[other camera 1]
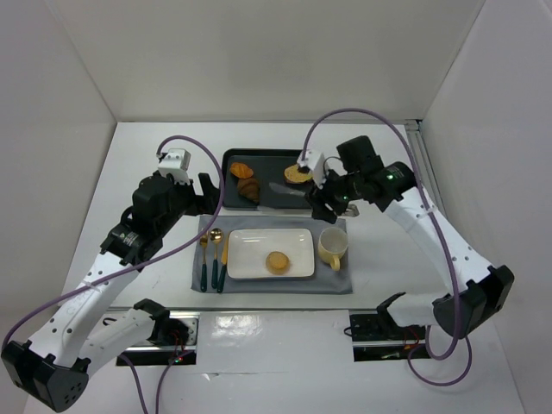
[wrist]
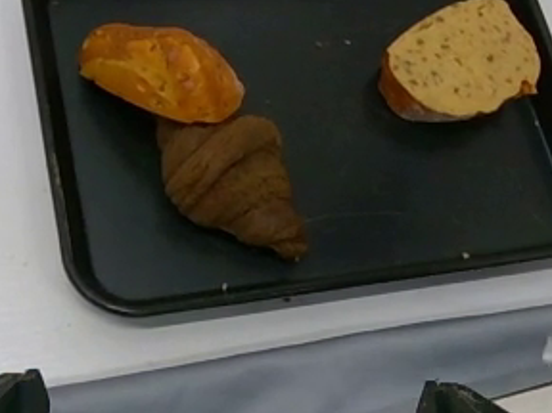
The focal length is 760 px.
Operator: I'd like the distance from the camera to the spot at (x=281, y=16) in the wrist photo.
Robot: I'd say 0.508 m.
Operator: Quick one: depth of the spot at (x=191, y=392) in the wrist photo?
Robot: Close to 0.371 m.
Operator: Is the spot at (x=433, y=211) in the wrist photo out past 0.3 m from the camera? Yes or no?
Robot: yes
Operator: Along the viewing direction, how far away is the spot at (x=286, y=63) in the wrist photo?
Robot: About 0.492 m from the camera.
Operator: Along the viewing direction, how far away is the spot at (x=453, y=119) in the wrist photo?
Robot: The spot at (x=453, y=119) in the wrist photo sits about 0.487 m away.
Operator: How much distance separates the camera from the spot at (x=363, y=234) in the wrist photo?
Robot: 0.451 m.
